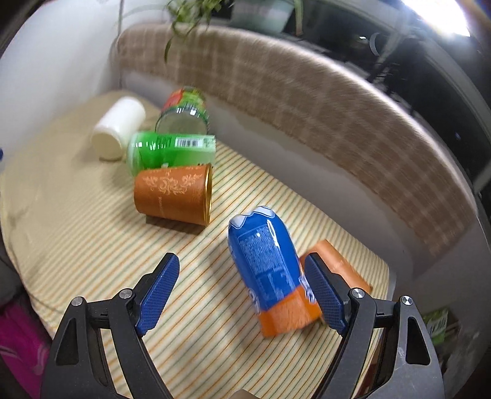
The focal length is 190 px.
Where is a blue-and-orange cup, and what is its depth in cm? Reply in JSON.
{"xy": [270, 273], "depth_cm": 15.5}
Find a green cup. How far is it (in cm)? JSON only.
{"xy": [170, 153], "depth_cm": 21.6}
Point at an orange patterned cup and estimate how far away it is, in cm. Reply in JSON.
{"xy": [173, 195], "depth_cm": 18.2}
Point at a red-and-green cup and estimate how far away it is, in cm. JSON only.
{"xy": [183, 109], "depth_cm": 22.9}
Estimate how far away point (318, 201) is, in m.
0.33
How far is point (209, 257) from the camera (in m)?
0.21
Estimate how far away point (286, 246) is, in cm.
16.8
